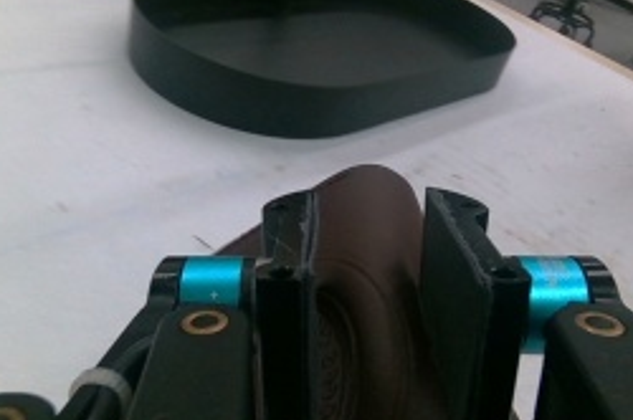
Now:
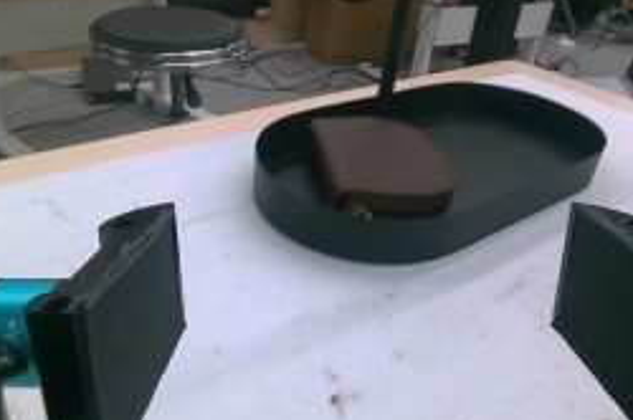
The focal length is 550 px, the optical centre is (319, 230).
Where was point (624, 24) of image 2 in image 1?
out of view
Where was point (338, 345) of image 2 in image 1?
[213, 212]
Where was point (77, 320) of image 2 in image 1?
on the gripper
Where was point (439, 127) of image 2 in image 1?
[347, 14]
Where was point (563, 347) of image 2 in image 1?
hidden
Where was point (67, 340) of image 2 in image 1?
on the gripper
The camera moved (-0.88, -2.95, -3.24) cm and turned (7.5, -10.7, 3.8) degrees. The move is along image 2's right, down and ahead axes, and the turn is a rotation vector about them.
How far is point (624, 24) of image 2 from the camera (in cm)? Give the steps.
Same point in image 1: out of view, so can't triangulate
Estimated depth ≈ 377.1 cm
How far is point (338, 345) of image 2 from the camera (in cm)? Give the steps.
Same point in image 1: (213, 212)
Lens distortion: small
With the camera's turn undone = (213, 212) rotated by (-7.5, 10.7, -3.8) degrees = (318, 288)
Parallax in y = 288 - 345 = -57 px
Pixels from centre = 288 - 230 = 58 px
Depth = (focal length · move down - pixels from centre · move ahead) / parallax = (550 · (-2.95) - 58 · (-3.24)) / (-57) = (-1622.5 - (-187.92)) / (-57) = -1434.58 / (-57) = 25.2 cm
